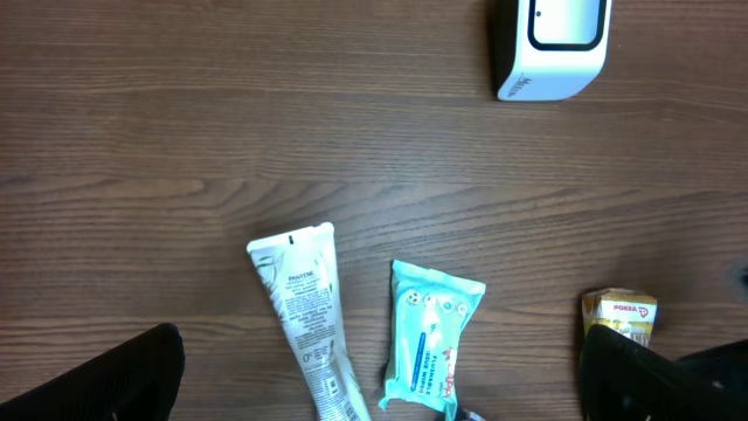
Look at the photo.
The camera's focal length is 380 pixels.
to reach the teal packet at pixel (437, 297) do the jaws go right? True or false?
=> true
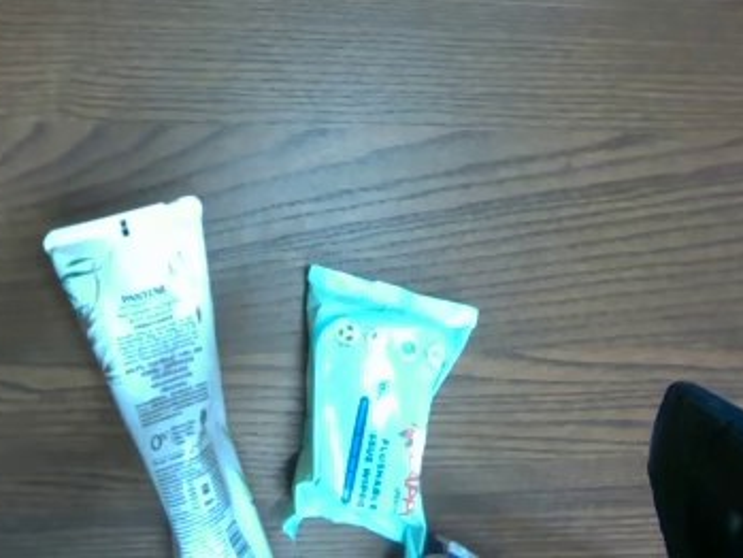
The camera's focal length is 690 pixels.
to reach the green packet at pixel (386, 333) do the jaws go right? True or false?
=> true
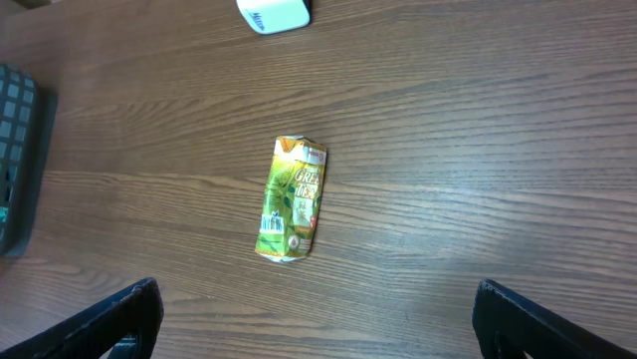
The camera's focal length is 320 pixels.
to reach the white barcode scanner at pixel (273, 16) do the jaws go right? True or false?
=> false
